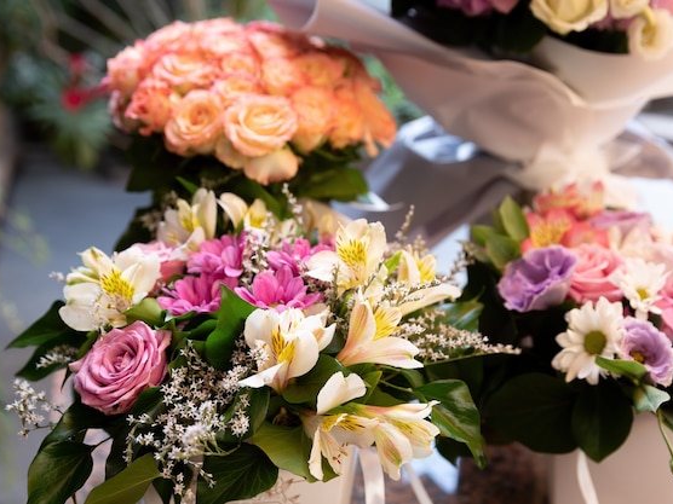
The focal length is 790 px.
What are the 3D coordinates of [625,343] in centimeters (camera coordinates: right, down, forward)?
(20, 6, 54)

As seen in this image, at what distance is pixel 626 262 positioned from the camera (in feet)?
1.98

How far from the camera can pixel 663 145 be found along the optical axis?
0.94 m

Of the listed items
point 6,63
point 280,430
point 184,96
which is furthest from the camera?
point 6,63

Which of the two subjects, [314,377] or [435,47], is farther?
[435,47]

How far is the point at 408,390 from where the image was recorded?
49cm

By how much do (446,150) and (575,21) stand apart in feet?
0.83

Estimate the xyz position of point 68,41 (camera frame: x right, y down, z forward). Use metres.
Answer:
(-1.19, -0.94, 3.55)

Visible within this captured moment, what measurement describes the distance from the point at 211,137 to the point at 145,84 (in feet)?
0.29

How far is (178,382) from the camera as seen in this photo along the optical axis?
0.45 metres

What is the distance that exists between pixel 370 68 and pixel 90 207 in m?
1.48

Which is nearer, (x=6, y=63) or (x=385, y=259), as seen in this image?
(x=385, y=259)

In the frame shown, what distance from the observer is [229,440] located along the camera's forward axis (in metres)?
0.45

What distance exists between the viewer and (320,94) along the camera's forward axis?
70cm

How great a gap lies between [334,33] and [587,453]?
0.44 meters

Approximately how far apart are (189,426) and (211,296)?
110 millimetres

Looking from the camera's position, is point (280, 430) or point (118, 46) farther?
point (118, 46)

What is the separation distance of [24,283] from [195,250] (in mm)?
2238

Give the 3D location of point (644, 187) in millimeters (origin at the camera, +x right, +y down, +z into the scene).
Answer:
(535, -111, 1368)

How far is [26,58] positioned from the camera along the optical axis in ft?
10.1

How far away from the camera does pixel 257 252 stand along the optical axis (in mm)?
532

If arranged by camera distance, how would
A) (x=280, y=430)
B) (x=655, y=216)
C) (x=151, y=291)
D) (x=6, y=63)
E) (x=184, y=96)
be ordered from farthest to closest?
(x=6, y=63) → (x=655, y=216) → (x=184, y=96) → (x=151, y=291) → (x=280, y=430)

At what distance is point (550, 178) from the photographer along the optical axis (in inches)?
32.4
